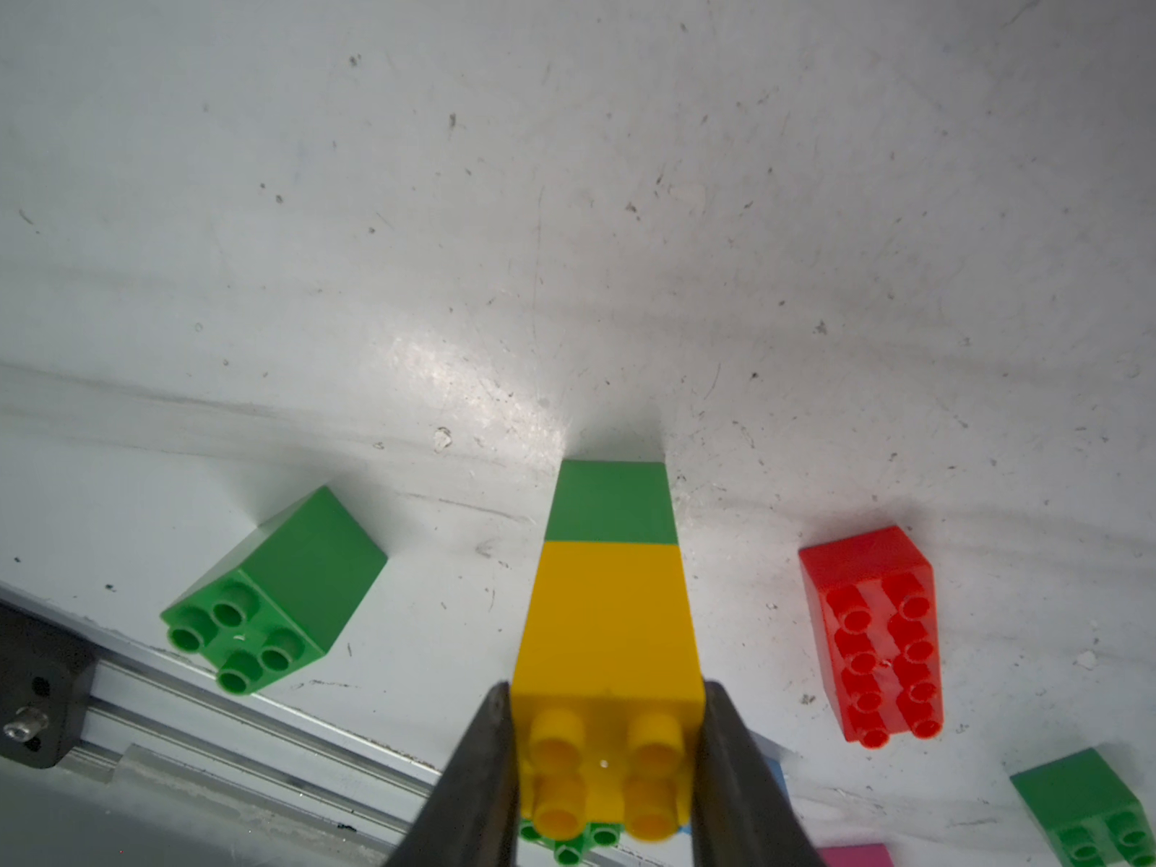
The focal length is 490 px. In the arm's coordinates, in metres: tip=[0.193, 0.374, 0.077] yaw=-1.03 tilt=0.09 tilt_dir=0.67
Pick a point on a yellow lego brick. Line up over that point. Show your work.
Yellow lego brick: pixel (609, 678)
Going straight down, the gripper lands at: (611, 711)
Gap right in the image ≈ -0.001 m
Gap up in the image ≈ 0.011 m
Image right, in the arm's axes = (cos(yaw), sin(yaw)) = (cos(-1.03), sin(-1.03)) = (0.515, -0.857)
Image up, in the arm's axes = (-sin(yaw), cos(yaw)) = (0.857, 0.515)
Move = gap right * image right + gap up * image up = -0.001 * (0.515, -0.857) + 0.011 * (0.857, 0.515) = (0.009, 0.007) m
Target = tip + move = (0.193, 0.374) + (0.009, 0.007) = (0.202, 0.381) m
Distance to move = sqrt(0.009^2 + 0.007^2) = 0.011 m
Lined up before the move (within 0.02 m)? 0.011 < 0.02, so yes
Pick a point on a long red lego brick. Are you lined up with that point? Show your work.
Long red lego brick: pixel (869, 576)
Going straight down, the gripper lands at: (611, 711)
Gap right in the image ≈ 0.073 m
Gap up in the image ≈ -0.004 m
Image right, in the arm's axes = (cos(yaw), sin(yaw)) = (cos(-1.03), sin(-1.03)) = (0.515, -0.857)
Image up, in the arm's axes = (-sin(yaw), cos(yaw)) = (0.857, 0.515)
Move = gap right * image right + gap up * image up = 0.073 * (0.515, -0.857) + (-0.004) * (0.857, 0.515) = (0.034, -0.065) m
Target = tip + move = (0.193, 0.374) + (0.034, -0.065) = (0.227, 0.309) m
Distance to move = sqrt(0.034^2 + (-0.065)^2) = 0.073 m
Lined up (within 0.02 m)? 0.073 >= 0.02, so no
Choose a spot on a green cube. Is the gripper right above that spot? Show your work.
Green cube: pixel (267, 609)
Going straight down, the gripper lands at: (611, 711)
Gap right in the image ≈ -0.088 m
Gap up in the image ≈ -0.002 m
Image right, in the arm's axes = (cos(yaw), sin(yaw)) = (cos(-1.03), sin(-1.03)) = (0.515, -0.857)
Image up, in the arm's axes = (-sin(yaw), cos(yaw)) = (0.857, 0.515)
Move = gap right * image right + gap up * image up = -0.088 * (0.515, -0.857) + (-0.002) * (0.857, 0.515) = (-0.047, 0.074) m
Target = tip + move = (0.193, 0.374) + (-0.047, 0.074) = (0.146, 0.448) m
Distance to move = sqrt((-0.047)^2 + 0.074^2) = 0.088 m
Lined up (within 0.02 m)? 0.088 >= 0.02, so no
